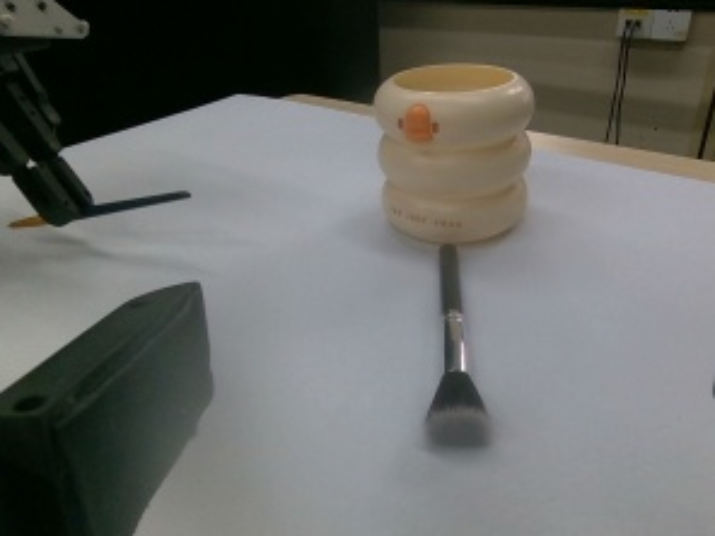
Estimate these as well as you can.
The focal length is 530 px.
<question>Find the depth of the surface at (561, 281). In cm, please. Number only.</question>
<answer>29.8</answer>
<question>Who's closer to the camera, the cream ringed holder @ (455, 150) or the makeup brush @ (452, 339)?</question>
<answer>makeup brush</answer>
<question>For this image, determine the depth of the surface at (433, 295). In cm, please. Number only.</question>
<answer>30.1</answer>
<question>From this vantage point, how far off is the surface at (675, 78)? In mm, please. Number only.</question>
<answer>1279</answer>
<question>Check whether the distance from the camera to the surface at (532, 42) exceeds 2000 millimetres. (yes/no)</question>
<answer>No.</answer>
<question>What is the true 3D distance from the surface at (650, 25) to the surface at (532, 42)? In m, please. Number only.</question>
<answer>0.318</answer>
